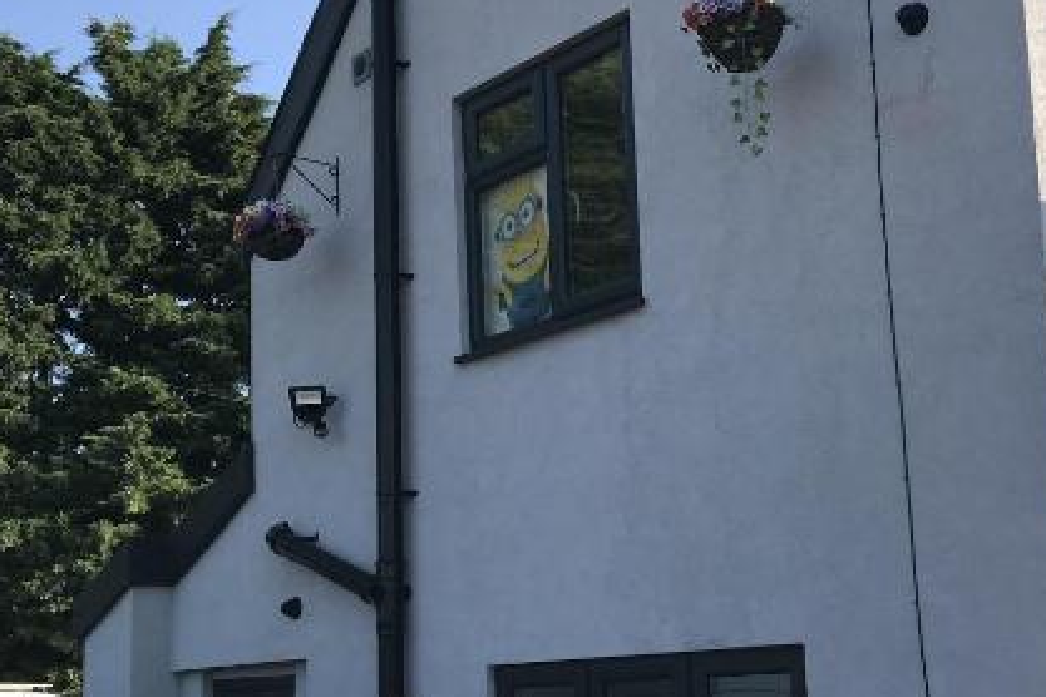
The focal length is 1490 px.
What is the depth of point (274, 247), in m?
8.602
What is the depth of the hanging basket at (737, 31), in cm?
596.9
